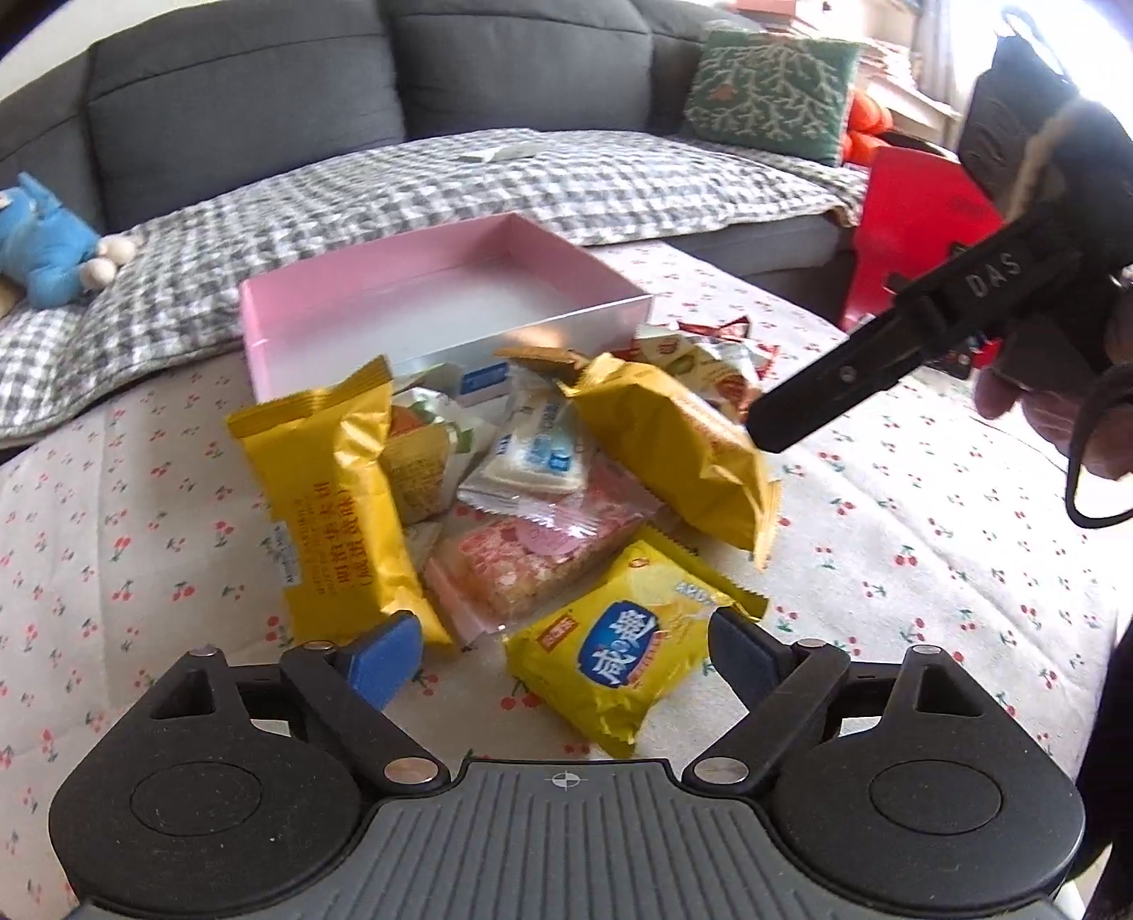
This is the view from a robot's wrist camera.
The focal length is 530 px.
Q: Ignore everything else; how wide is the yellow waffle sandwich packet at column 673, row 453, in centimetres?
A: 4.7 cm
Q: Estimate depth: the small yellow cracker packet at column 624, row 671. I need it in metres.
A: 0.167 m
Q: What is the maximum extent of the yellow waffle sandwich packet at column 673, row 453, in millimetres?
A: 114 mm
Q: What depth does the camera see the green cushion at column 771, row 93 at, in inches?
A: 33.0 in
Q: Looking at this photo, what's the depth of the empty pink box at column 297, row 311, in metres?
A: 0.377 m
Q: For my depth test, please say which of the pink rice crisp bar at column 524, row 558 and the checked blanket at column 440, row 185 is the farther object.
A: The checked blanket
